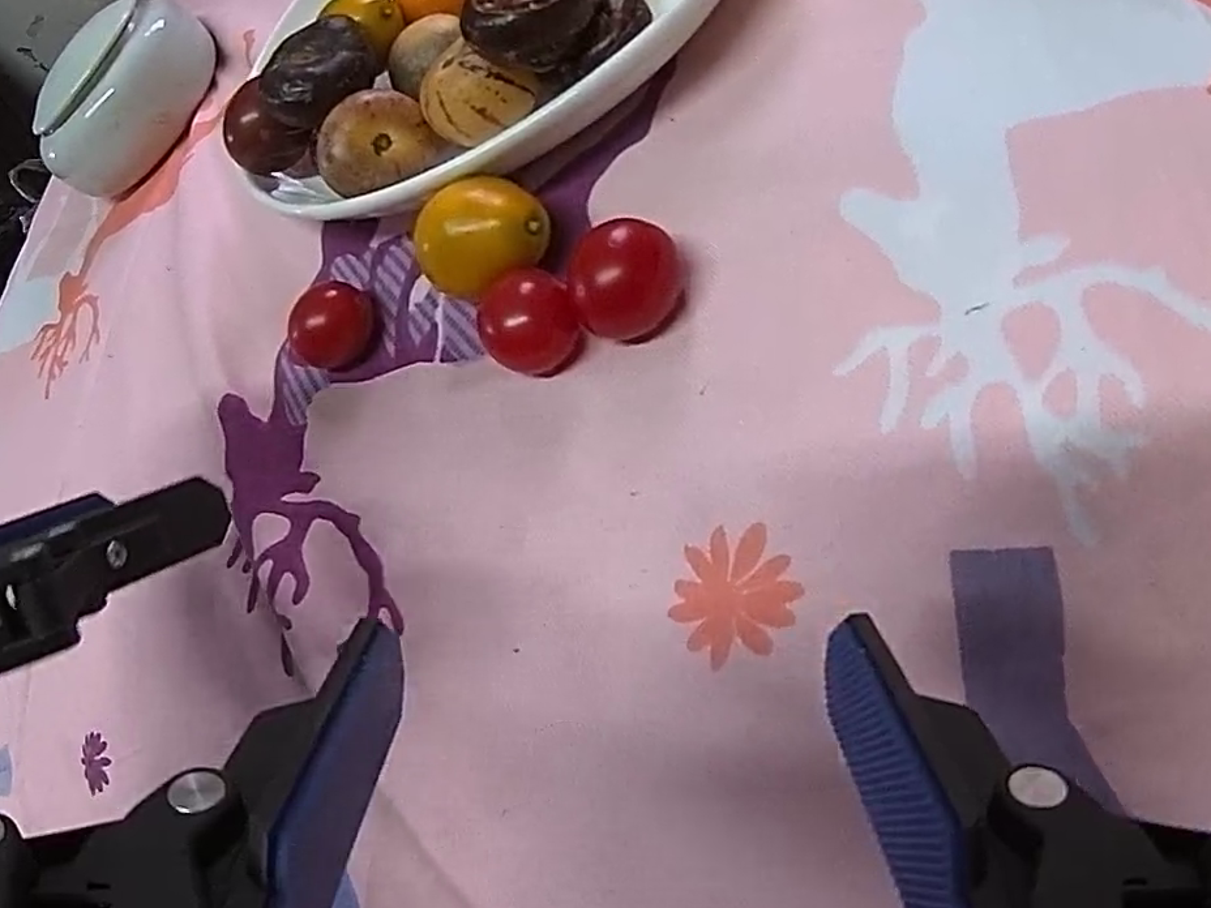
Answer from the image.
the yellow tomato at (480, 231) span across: 4.0 centimeters
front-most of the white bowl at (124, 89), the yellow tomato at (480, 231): the yellow tomato
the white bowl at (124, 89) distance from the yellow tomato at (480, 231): 33.5 centimeters
